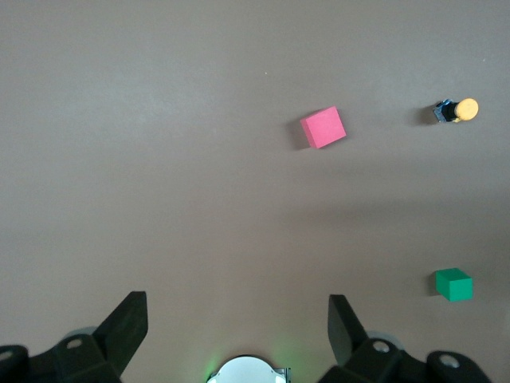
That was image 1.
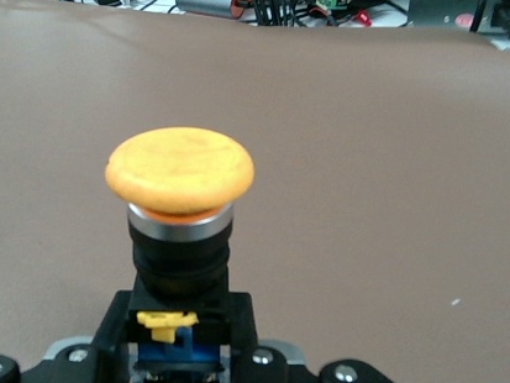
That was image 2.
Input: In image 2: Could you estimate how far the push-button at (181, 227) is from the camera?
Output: about 11.5 centimetres
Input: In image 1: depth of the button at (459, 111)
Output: about 55.1 centimetres
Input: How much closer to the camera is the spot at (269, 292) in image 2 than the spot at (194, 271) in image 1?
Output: 47.4 centimetres
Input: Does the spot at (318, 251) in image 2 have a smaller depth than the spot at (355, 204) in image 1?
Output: yes
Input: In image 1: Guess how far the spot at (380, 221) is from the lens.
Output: about 67.1 centimetres
